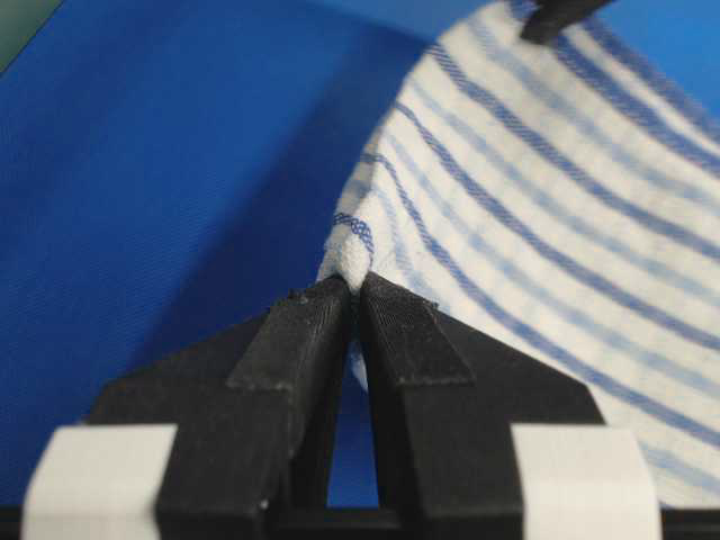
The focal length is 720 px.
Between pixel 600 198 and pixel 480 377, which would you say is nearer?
pixel 480 377

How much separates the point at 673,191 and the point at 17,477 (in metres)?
0.219

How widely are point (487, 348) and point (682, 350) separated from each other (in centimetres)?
14.3

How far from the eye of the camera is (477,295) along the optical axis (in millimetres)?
222

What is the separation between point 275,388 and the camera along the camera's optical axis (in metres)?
0.084

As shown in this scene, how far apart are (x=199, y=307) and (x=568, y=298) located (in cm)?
11.5

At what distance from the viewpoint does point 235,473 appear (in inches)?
2.72

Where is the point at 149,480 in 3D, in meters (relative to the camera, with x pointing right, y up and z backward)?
(-0.019, -0.020, -0.066)

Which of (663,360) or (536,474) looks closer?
(536,474)

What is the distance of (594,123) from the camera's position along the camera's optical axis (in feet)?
0.792

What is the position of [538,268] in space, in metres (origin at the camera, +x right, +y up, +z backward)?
(0.059, 0.000, -0.228)

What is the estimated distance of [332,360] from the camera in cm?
12.8

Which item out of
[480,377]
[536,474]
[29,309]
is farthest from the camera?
[29,309]

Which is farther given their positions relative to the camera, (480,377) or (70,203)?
(70,203)

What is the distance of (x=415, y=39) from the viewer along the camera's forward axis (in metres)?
0.264

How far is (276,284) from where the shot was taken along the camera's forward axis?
0.223 meters

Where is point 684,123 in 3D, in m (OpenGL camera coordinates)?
(0.111, 0.049, -0.239)

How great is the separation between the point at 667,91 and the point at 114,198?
0.189 metres

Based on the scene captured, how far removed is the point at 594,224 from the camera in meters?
0.233

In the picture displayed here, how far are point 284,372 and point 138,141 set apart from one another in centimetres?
17.7

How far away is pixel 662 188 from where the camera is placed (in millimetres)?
235

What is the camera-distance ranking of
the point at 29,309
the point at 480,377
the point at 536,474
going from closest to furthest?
the point at 536,474
the point at 480,377
the point at 29,309
